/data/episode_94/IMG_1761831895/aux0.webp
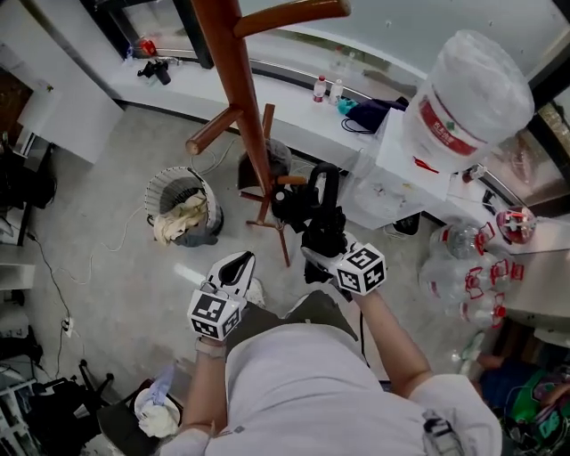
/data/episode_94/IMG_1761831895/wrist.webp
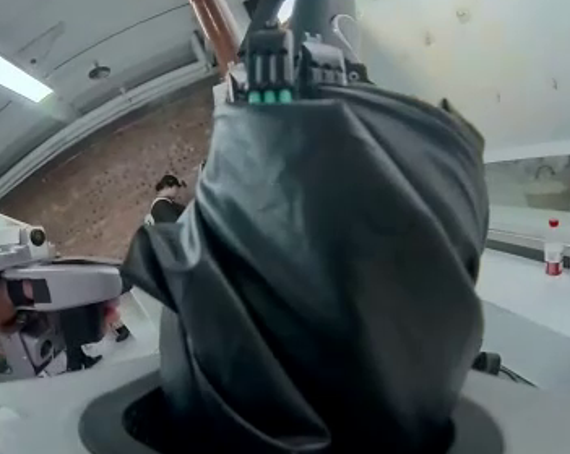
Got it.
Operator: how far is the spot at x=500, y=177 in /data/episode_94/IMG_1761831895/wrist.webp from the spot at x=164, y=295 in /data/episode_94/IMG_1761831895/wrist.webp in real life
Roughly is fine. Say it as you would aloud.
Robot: one hundred twenty-one centimetres
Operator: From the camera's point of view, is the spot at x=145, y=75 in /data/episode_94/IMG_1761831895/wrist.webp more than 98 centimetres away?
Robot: yes
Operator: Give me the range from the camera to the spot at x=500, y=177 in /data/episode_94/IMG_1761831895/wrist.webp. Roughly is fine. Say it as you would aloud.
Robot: eighty-one centimetres
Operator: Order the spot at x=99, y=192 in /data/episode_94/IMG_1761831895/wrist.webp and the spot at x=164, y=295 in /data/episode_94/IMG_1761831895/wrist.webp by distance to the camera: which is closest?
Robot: the spot at x=164, y=295 in /data/episode_94/IMG_1761831895/wrist.webp
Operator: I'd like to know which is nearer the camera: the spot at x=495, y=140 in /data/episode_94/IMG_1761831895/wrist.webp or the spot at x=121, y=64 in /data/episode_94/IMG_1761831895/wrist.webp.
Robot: the spot at x=495, y=140 in /data/episode_94/IMG_1761831895/wrist.webp
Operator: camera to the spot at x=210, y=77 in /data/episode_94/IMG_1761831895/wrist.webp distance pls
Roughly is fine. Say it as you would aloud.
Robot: two hundred eighty-one centimetres
